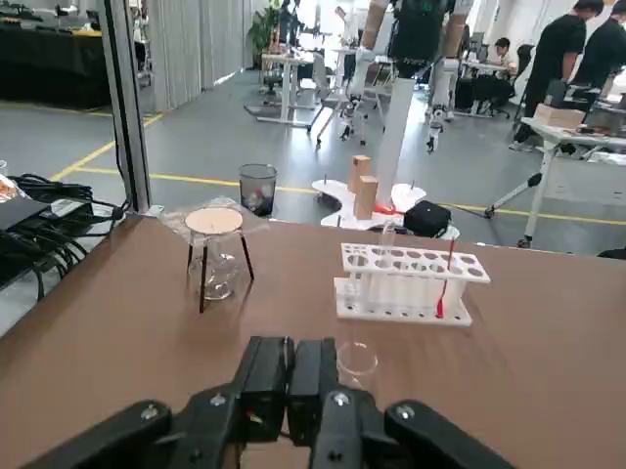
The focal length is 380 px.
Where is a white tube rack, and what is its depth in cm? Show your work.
Location: (394, 283)
Endpoints: (334, 279), (463, 289)
Span in the image = sqrt((463 - 334)**2 + (289 - 279)**2) = 129 px
Real span ~ 21.4 cm
Depth = focal length * real span / span in the image = 380 * 21.4 / 129 = 63.0 cm
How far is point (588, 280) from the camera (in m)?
0.768
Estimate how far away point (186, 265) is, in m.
0.673
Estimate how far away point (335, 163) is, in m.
3.558
